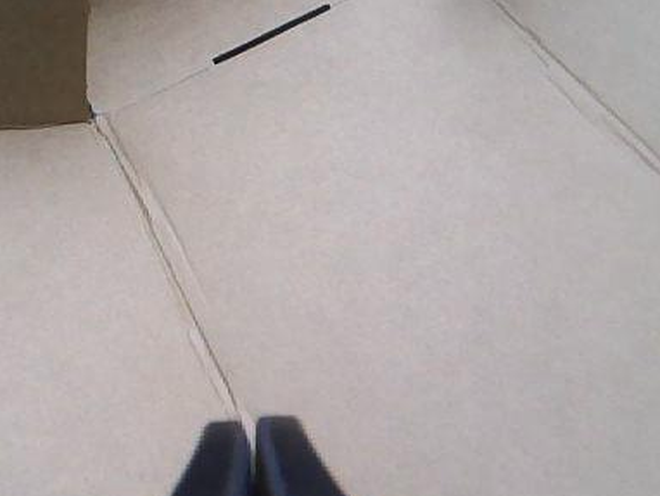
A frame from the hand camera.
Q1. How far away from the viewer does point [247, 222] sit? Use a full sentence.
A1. From the lens, point [247, 222] is about 13.6 in away.

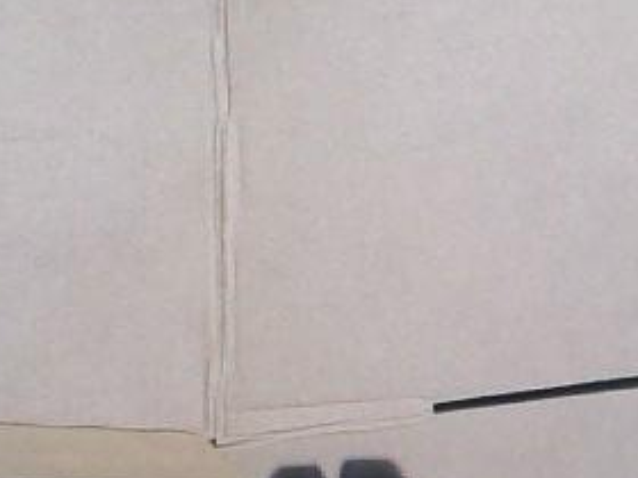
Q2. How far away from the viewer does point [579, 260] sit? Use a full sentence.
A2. From the lens, point [579, 260] is about 12.5 in away.

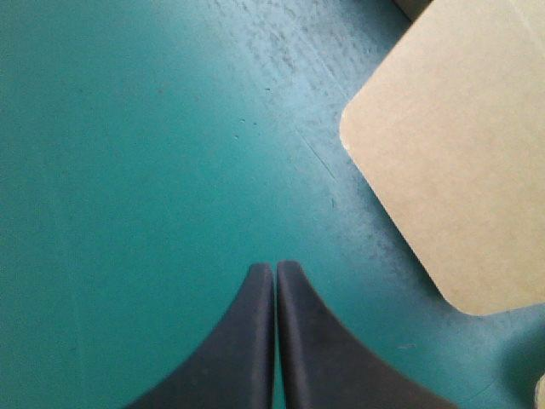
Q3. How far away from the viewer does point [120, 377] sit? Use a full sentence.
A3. From the lens, point [120, 377] is about 12.0 in away.

